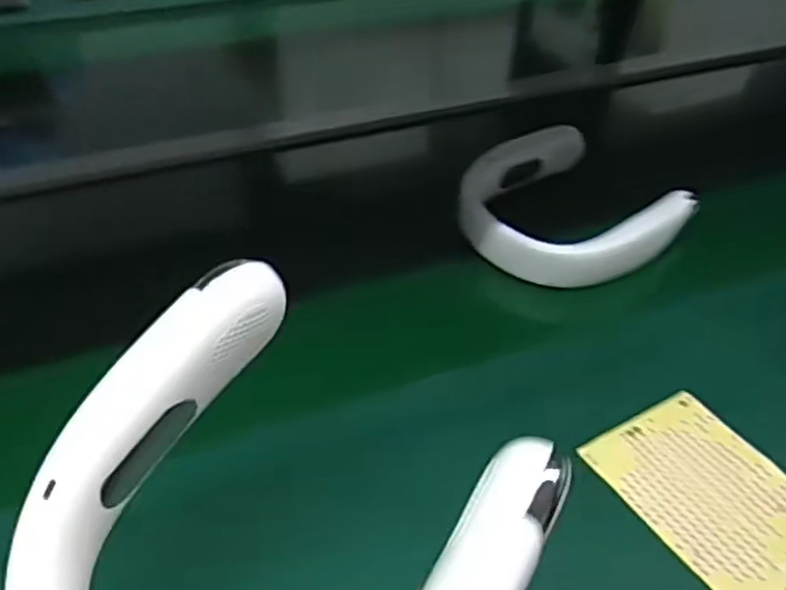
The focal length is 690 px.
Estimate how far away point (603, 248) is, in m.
0.655
